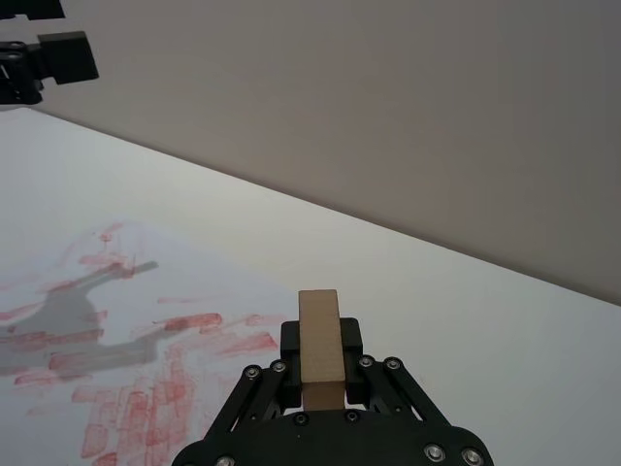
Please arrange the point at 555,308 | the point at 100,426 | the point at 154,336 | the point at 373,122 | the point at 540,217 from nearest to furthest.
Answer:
the point at 100,426 < the point at 154,336 < the point at 555,308 < the point at 540,217 < the point at 373,122

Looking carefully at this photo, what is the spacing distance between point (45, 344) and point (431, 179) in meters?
0.360

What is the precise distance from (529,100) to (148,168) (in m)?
0.434

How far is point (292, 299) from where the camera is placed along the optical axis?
0.316 m

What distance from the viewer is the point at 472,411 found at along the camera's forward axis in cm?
24.5

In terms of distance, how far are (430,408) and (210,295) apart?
22.7 cm

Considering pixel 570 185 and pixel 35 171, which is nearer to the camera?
pixel 570 185

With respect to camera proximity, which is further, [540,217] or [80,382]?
[540,217]

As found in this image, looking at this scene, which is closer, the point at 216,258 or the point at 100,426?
the point at 100,426

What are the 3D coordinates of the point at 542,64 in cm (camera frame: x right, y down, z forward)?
(19.0, -13.9, 31.1)

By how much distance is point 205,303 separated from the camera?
30.5cm

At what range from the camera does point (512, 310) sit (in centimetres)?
32.1

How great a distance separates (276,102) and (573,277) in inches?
14.22

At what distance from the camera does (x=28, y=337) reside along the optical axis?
0.269m

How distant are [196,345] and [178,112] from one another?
358 millimetres

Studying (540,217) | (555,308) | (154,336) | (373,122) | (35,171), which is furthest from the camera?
(35,171)

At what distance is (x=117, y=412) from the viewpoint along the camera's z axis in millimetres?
227

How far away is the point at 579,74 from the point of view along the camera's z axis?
0.303m

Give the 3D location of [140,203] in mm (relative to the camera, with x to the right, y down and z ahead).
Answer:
(-191, -33, 421)

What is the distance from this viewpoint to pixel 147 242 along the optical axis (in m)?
0.365

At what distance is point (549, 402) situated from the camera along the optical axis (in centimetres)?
25.3

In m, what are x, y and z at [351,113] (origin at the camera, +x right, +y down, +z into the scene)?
(0.042, -0.127, 0.404)

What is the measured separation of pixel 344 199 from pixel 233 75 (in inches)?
7.86
